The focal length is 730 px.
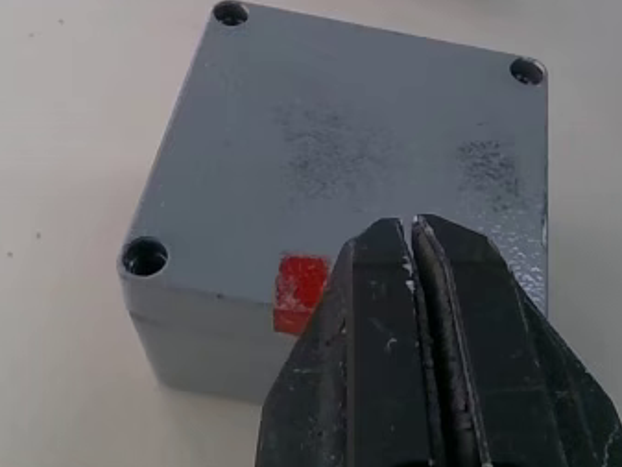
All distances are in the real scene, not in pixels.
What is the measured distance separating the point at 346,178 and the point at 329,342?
0.06m

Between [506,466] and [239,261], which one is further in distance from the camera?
[239,261]

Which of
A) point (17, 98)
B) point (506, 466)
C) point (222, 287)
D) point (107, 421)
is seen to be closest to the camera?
point (506, 466)

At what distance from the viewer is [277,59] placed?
5.61 inches

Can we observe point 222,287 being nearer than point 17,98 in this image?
Yes

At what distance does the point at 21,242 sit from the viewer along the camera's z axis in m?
0.17

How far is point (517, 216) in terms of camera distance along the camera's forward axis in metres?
0.12

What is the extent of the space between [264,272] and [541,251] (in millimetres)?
45

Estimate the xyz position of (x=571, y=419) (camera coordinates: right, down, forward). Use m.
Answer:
(0.022, 0.016, 0.062)

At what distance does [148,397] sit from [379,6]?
135 mm

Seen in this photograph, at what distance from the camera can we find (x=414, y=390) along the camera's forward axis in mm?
62

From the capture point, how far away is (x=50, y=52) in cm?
20.0

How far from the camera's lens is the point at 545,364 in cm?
6.6

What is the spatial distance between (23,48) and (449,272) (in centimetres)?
16.5

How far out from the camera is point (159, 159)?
12.7 centimetres

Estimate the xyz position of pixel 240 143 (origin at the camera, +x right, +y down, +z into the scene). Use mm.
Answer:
(-13, -16, 131)

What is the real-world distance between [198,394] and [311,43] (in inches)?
2.96

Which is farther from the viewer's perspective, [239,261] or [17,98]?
[17,98]

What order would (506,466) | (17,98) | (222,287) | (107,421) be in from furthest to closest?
(17,98)
(107,421)
(222,287)
(506,466)

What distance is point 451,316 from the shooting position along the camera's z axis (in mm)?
70

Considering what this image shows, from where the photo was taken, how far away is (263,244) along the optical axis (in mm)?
120

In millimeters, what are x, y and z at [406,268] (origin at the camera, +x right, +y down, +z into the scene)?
(10, 4, 78)
